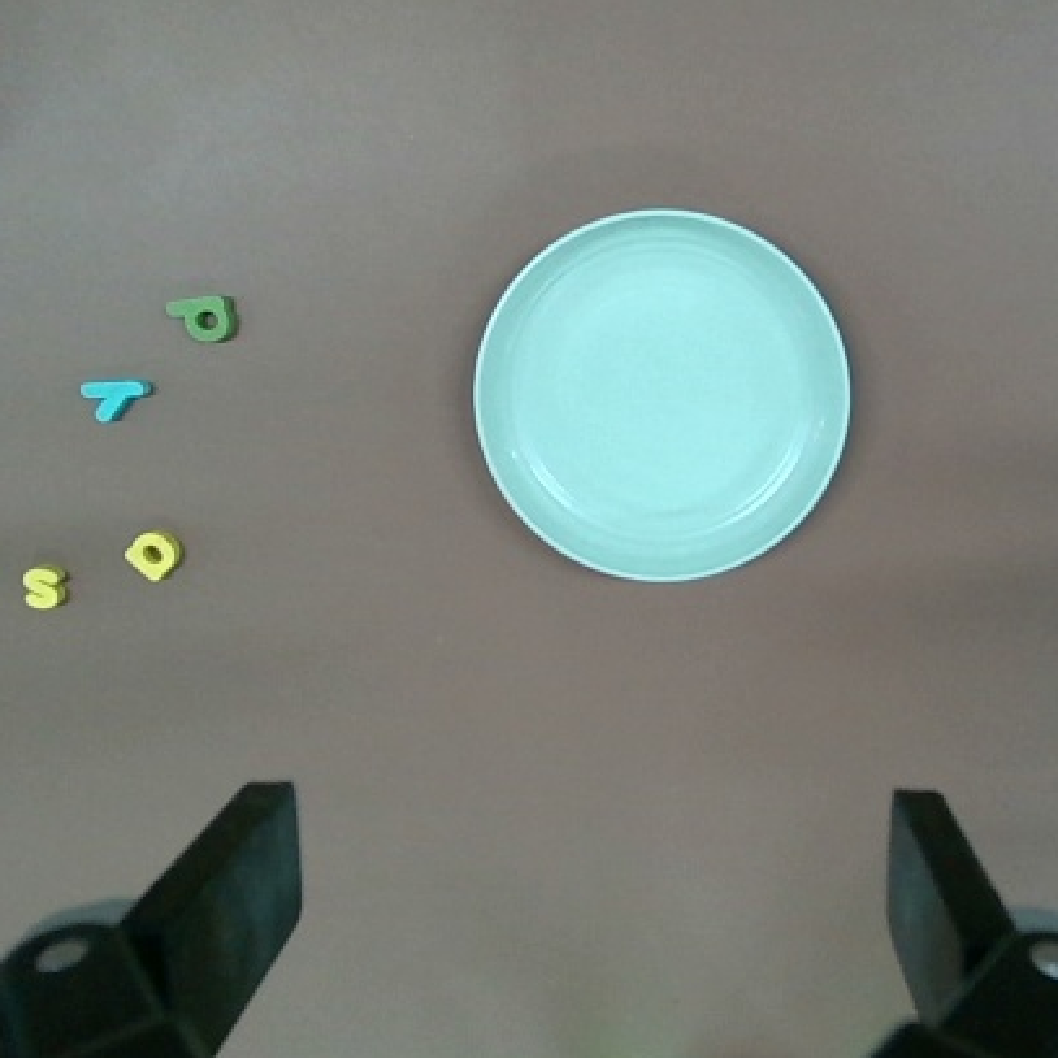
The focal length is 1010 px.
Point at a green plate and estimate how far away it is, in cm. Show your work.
Pixel: (658, 399)
Edges: (474, 396), (851, 396)
Apparent span = 851 - 474 = 377 px
Actual span ≈ 19.9 cm
Distance from the camera = focal length · actual span / apparent span = 1010 · 19.9 / 377 = 53.3 cm
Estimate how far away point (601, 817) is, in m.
0.61
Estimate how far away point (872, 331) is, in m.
0.55
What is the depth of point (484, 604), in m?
0.58
